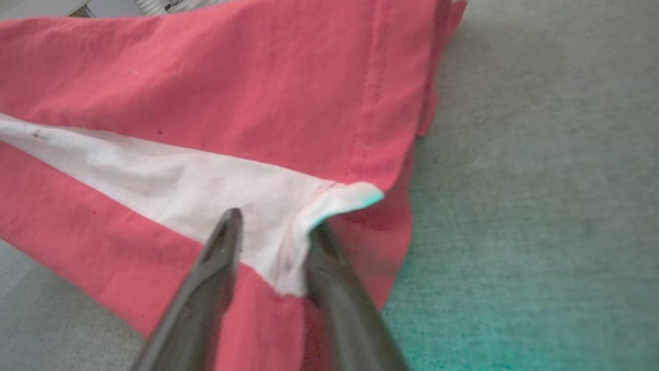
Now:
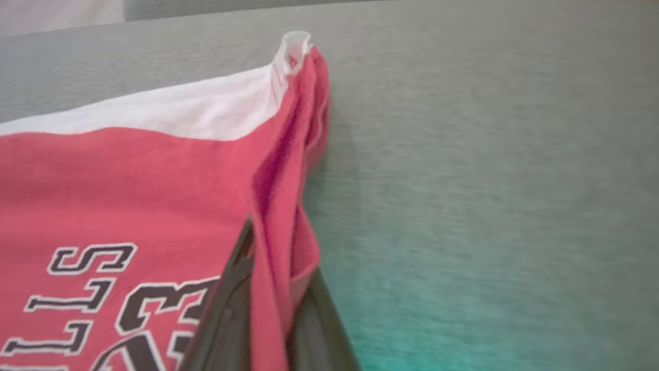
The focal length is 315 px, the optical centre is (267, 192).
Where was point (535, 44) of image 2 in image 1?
out of view
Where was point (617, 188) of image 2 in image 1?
out of view
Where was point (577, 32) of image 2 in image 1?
out of view
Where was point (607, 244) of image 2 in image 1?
out of view
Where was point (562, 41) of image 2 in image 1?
out of view
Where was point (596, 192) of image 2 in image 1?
out of view
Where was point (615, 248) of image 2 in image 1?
out of view
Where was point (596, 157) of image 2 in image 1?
out of view
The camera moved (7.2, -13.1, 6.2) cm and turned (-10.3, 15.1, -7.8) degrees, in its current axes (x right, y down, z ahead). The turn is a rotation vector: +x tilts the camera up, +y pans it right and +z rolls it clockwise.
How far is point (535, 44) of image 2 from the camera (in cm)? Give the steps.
Same point in image 1: out of view, so can't triangulate
Depth by eye ≈ 15.8 cm
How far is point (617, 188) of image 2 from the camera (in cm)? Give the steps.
Same point in image 1: out of view, so can't triangulate
Depth by eye ≈ 10.8 cm
